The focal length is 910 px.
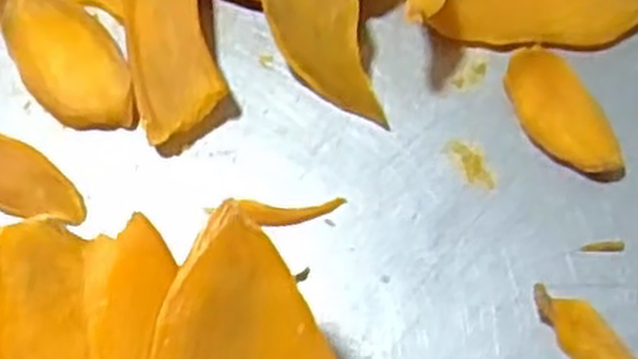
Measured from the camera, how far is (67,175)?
1.253ft

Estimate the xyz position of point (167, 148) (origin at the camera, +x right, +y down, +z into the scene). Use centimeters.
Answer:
(-6.4, -1.2, 38.7)

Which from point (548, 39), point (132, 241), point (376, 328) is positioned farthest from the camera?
point (548, 39)

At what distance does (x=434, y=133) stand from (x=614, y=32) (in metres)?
0.09

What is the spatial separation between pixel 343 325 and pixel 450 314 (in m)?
0.04

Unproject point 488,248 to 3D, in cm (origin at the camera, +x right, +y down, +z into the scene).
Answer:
(7.1, 2.9, 37.5)

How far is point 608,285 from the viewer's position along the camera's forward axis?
37.0 centimetres

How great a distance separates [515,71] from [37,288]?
22.9cm

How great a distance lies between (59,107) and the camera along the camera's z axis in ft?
1.26

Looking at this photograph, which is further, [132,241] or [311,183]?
[311,183]

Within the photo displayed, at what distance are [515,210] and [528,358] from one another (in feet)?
0.21

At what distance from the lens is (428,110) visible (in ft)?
1.30

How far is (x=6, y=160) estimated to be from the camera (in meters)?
0.38

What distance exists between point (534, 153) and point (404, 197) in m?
0.06

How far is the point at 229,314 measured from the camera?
27.1 centimetres

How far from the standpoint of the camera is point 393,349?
1.179 ft

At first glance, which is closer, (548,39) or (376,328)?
(376,328)

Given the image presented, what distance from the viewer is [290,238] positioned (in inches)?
14.65

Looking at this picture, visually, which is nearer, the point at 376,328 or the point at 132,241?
the point at 132,241

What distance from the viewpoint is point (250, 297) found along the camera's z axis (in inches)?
10.76

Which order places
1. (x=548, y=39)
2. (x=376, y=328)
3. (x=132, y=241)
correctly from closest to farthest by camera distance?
(x=132, y=241)
(x=376, y=328)
(x=548, y=39)

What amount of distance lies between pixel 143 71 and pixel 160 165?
4.0cm

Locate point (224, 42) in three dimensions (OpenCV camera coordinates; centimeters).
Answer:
(-4.2, -6.1, 41.0)
